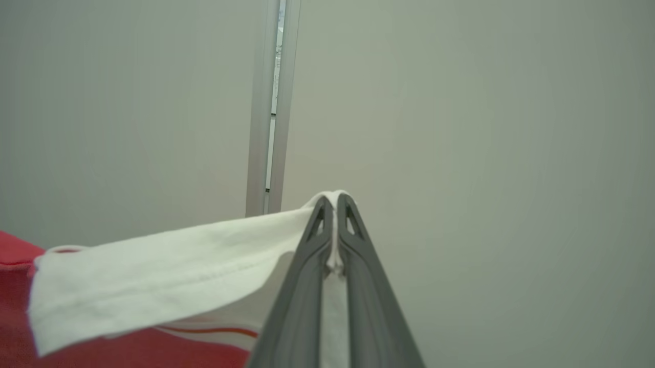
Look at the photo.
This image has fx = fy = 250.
depth of the point at (498, 198)
515 millimetres

The point at (299, 23) vs the point at (111, 225), which is nearer the lens?
the point at (299, 23)

Estimate the camera's range to the point at (215, 201).
585 millimetres

Is the point at (263, 94) at less than 300 millimetres from the camera? (Y/N)
N

For this image, determine the depth of the point at (354, 108).
528 millimetres

I want to know how far the point at (518, 271) is from the camera.
527 millimetres

